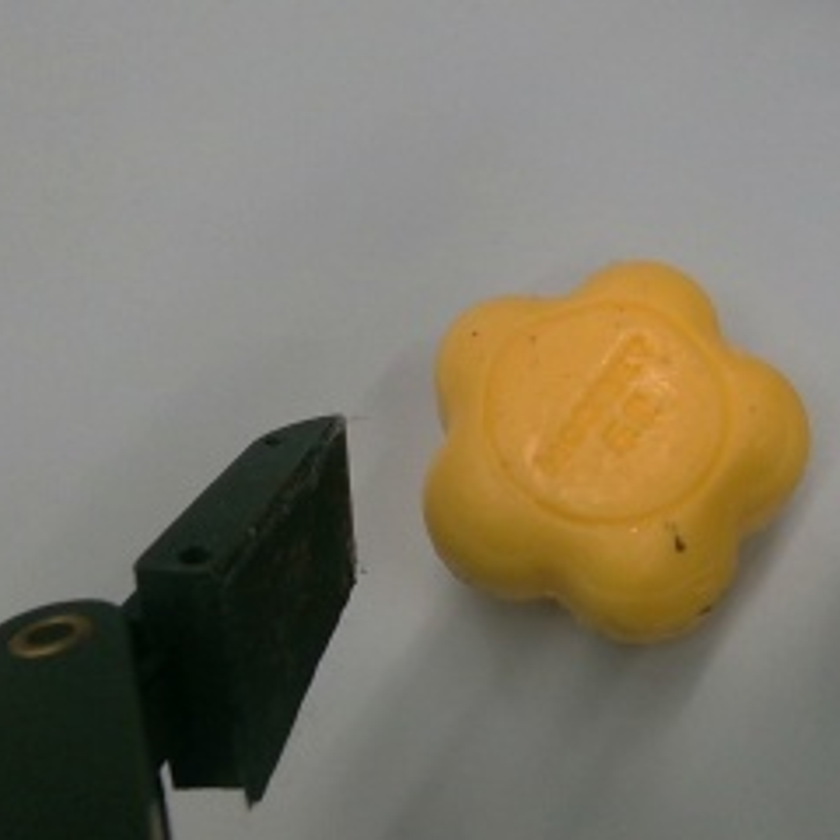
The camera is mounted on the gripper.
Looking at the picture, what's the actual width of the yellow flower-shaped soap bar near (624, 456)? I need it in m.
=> 0.059 m
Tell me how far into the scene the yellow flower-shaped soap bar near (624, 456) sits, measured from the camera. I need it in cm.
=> 11.6 cm
